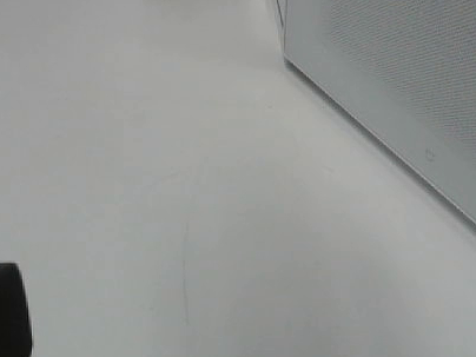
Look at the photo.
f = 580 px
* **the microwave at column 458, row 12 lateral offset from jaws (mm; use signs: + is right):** +129
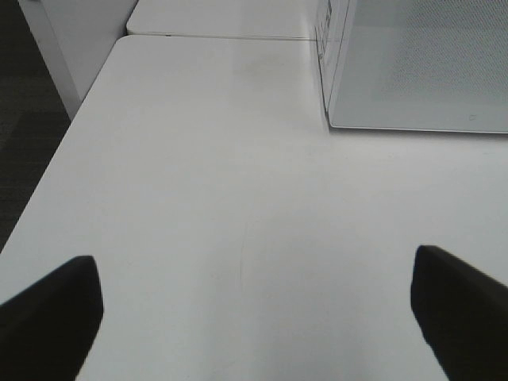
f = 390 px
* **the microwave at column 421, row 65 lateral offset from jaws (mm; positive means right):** +197
